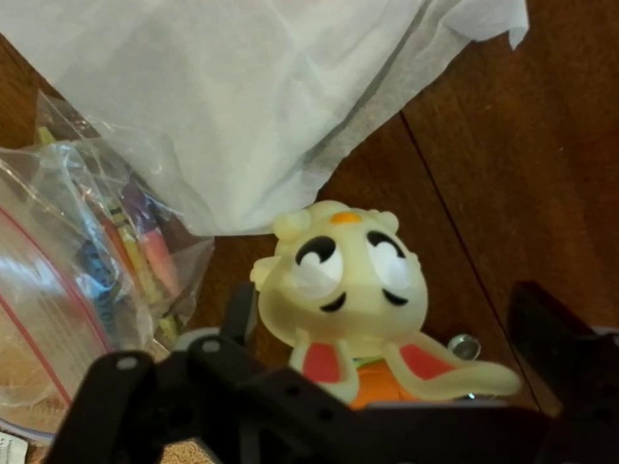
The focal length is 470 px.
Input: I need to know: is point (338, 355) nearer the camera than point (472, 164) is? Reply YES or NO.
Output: YES.
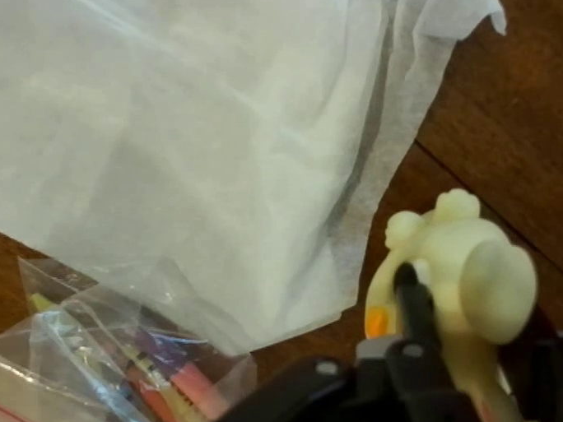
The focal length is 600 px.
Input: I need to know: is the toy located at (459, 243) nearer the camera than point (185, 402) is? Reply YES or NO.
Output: YES.
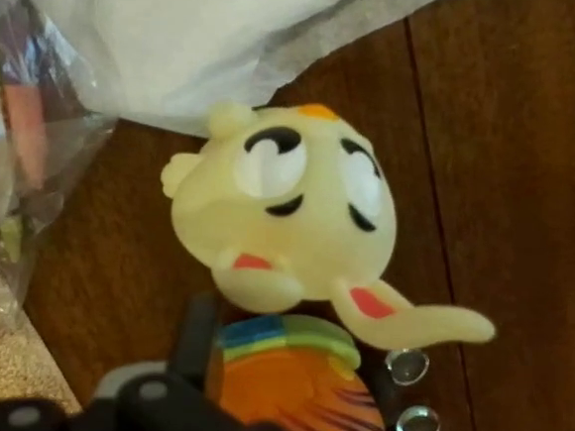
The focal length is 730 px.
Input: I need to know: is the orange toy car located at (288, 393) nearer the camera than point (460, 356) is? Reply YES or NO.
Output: YES.
